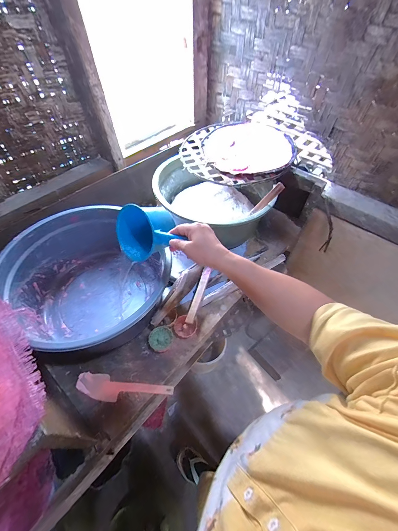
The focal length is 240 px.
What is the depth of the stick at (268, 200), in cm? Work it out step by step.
Opposite edges: (282, 183), (251, 215)
True span ≈ 13.8 cm
Span in the image = √((282 - 251)² + (215 - 183)²) = 45 px
Distance = focal length · true span / span in the image = 240 · 13.8 / 45 = 73.6 cm
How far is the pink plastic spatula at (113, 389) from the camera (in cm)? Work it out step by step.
Opposite edges: (78, 376), (172, 394)
True span ≈ 23.1 cm
Span in the image = √((172 - 78)² + (394 - 376)²) = 96 px
Distance = focal length · true span / span in the image = 240 · 23.1 / 96 = 57.8 cm
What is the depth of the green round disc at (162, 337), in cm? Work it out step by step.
Opposite edges: (161, 325), (160, 353)
True span ≈ 7.2 cm
Span in the image = √((161 - 160)² + (353 - 325)²) = 28 px
Distance = focal length · true span / span in the image = 240 · 7.2 / 28 = 61.7 cm
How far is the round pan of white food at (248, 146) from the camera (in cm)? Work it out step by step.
Opposite edges: (202, 149), (296, 149)
True span ≈ 36.3 cm
Span in the image = 296 - 202 = 94 px
Distance = focal length · true span / span in the image = 240 · 36.3 / 94 = 92.7 cm
